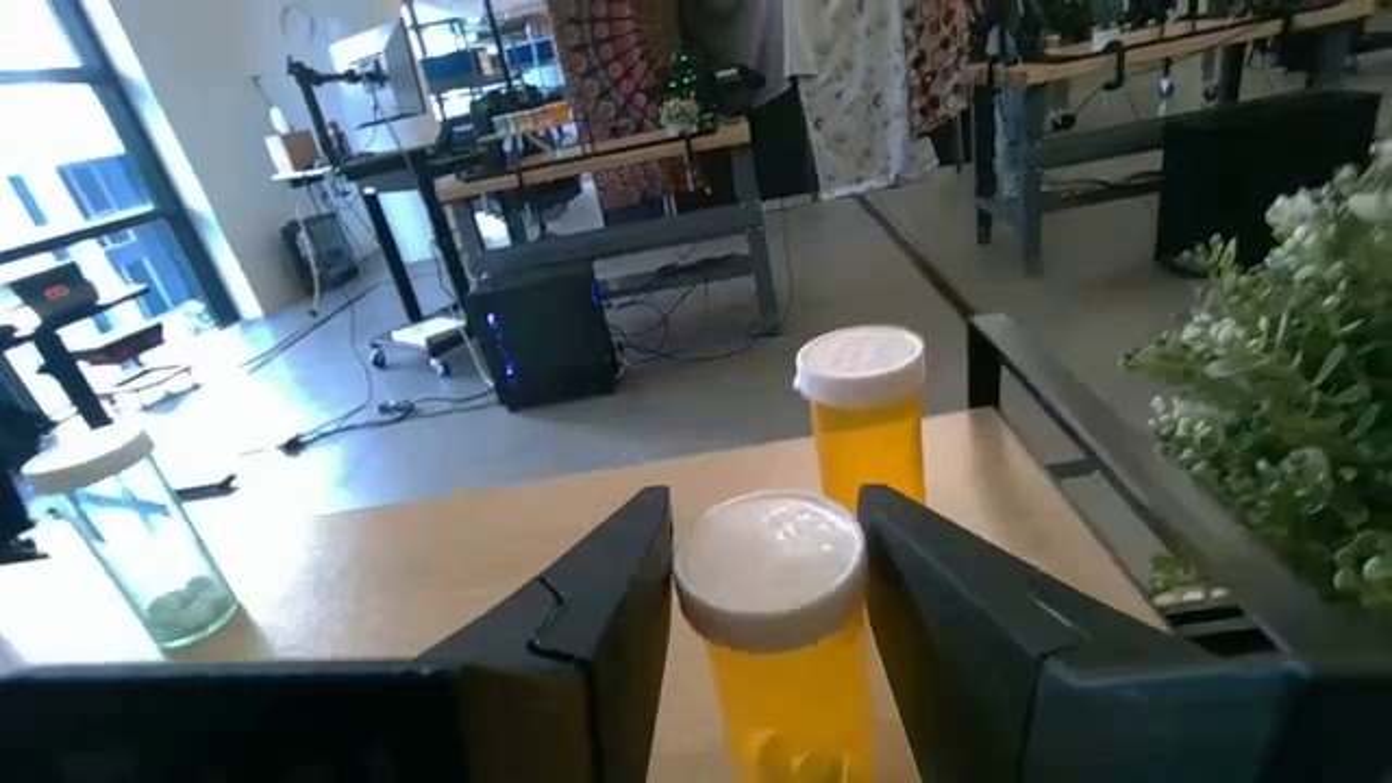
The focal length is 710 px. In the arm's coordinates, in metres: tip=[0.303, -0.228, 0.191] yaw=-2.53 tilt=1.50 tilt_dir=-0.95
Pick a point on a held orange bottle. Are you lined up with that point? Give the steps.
Held orange bottle: pixel (766, 631)
Going straight down, the gripper lands at: (778, 512)
Error right in the picture ≈ -0.004 m
Error up in the picture ≈ -0.022 m
Picture right, in the arm's axes = (cos(yaw), sin(yaw)) = (cos(-2.53), sin(-2.53)) = (-0.819, -0.574)
Picture up, in the arm's axes = (-sin(yaw), cos(yaw)) = (0.574, -0.819)
Move = error right × picture right + error up × picture up = -0.004 × (-0.819, -0.574) + (-0.022) × (0.574, -0.819) = (-0.009, 0.020) m
New position = tip + move = (0.303, -0.228) + (-0.009, 0.020) = (0.294, -0.208) m
Length of the move = √((-0.009)² + 0.020²) = 0.022 m
Lined up (within 0.02 m)? 0.022 ≥ 0.02, so no
